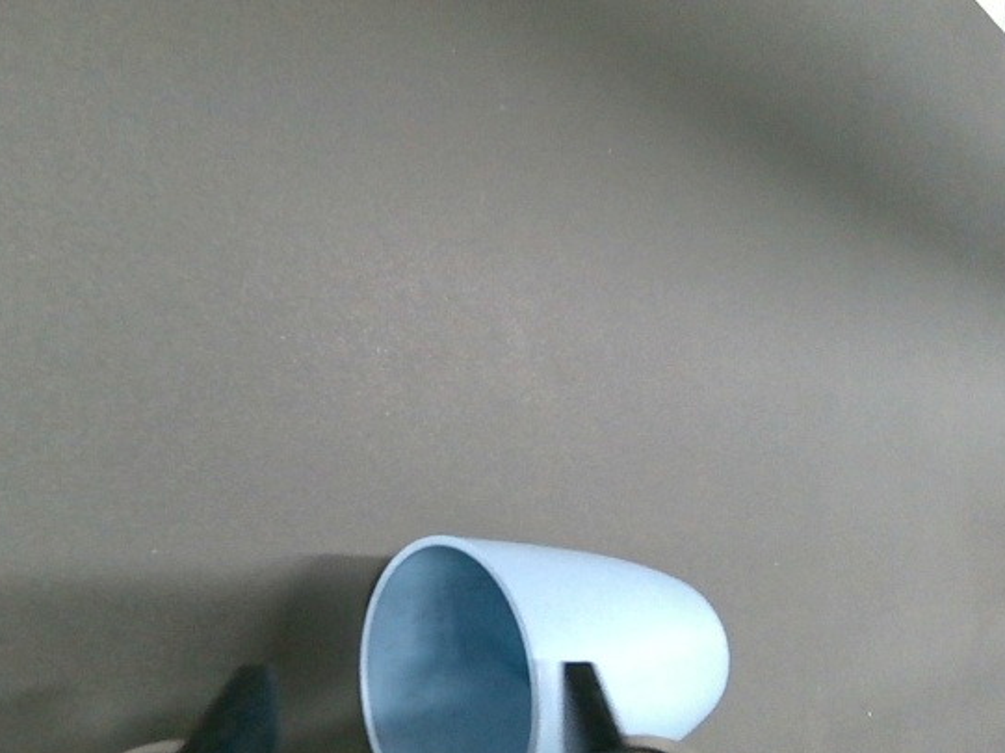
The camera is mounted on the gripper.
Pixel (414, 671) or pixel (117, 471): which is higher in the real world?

Pixel (414, 671).

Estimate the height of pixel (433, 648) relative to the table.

2.6 centimetres.

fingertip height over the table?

6.0 centimetres.

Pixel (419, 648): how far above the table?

2.5 centimetres.

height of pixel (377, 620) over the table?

1.5 centimetres.

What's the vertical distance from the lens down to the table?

19.9 centimetres.

